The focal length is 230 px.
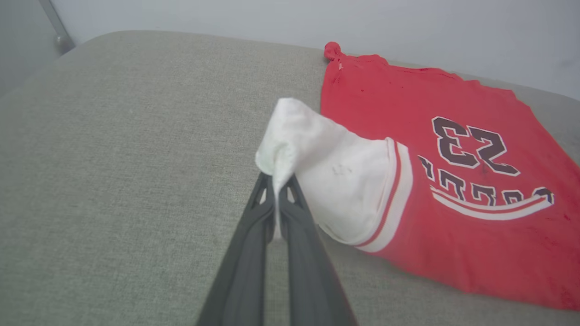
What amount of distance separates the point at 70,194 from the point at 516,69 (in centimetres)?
97.1

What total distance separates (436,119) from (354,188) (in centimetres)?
24.1

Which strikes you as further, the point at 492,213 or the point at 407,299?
the point at 492,213

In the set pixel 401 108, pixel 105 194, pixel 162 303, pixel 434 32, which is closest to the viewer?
pixel 162 303

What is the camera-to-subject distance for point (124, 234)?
0.170 m

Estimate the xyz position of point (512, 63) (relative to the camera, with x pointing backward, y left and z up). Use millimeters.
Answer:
(-587, -616, 276)

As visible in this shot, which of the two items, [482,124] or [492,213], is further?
[482,124]

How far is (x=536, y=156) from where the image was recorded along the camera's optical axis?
0.900 ft

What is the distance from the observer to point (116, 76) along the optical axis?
0.285 m

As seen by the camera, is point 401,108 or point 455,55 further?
point 455,55

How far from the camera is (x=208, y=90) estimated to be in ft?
0.915

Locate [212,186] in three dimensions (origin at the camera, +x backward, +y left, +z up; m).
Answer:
(-0.199, 0.069, -0.021)

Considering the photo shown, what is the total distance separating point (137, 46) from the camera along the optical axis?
1.136ft

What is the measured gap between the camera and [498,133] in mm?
296

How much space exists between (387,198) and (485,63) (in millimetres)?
728

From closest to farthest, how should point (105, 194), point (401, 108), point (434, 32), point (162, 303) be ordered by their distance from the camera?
point (162, 303) < point (105, 194) < point (401, 108) < point (434, 32)

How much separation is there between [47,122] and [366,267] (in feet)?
1.138

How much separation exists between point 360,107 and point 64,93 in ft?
1.201

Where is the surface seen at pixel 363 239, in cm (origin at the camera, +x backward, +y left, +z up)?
(-13.1, -4.2, -4.4)

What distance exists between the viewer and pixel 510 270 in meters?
0.176

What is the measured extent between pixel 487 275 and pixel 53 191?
363 millimetres

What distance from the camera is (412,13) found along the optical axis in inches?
20.26

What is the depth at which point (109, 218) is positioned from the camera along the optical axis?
6.89 inches
